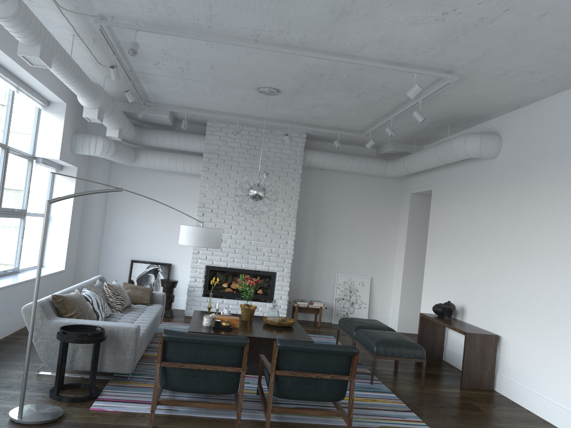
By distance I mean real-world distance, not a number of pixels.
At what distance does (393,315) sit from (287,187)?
9.91 ft

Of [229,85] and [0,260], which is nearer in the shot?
[229,85]

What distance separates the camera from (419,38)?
4.33 m

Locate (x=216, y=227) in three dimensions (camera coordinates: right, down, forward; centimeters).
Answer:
(-113, 22, 858)

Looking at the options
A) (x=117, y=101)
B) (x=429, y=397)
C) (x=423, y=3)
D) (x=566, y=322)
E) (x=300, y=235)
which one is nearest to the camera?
(x=423, y=3)

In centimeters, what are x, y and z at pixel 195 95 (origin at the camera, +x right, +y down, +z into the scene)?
(-122, -161, 707)

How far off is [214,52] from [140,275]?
4837 millimetres

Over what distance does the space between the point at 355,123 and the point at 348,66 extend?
2500mm

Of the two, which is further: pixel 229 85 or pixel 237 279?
pixel 237 279

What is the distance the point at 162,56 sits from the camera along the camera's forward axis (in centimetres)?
557

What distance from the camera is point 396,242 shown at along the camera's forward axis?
9.57m

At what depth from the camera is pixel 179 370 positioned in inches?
153

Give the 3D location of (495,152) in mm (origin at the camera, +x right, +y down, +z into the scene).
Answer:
(2557, -752, 6333)

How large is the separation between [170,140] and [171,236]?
166cm

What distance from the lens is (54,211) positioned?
7.97 meters

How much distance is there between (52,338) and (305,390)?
2.20 meters

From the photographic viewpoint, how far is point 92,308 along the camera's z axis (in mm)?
5305

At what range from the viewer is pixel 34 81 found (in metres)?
6.07

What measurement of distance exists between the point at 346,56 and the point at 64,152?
4390mm

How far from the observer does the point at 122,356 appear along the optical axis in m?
4.53

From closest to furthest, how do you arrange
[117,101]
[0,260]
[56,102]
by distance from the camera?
1. [56,102]
2. [117,101]
3. [0,260]

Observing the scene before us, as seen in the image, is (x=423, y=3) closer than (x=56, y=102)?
Yes

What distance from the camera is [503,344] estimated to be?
5.80 metres
